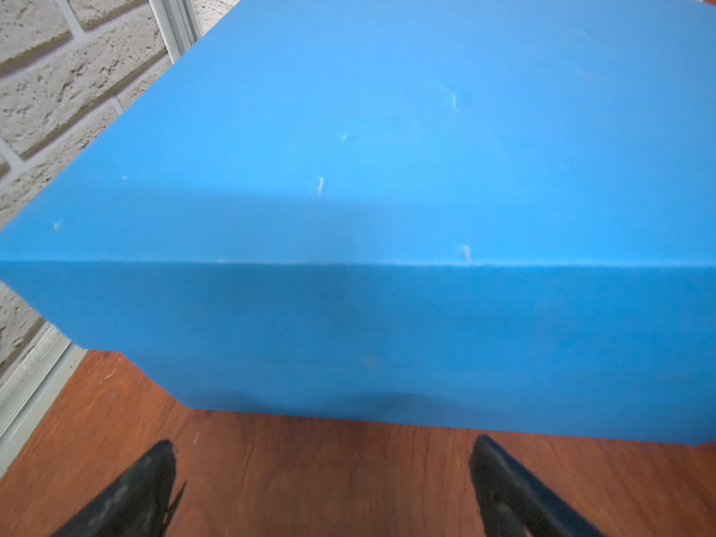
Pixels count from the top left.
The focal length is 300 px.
Query: Give the depth of pixel (x=591, y=440) relative to the camera.
Result: Around 151 mm.
Query: Camera-to-pixel (x=109, y=384) range?
Result: About 167 mm.
Query: Depth of pixel (x=445, y=453) from the viewer?
Result: 146 mm from the camera.
Query: How far back from the lens is pixel (x=453, y=513)?
Result: 132 mm.
Query: distance from camera to pixel (x=134, y=316)?
Result: I'd say 78 mm.
Query: From where this photo was taken, how far away is pixel (x=83, y=514)?
Result: Roughly 58 mm.
Query: Looking at this photo, what's the depth of pixel (x=641, y=199)?
Result: 72 mm, roughly.
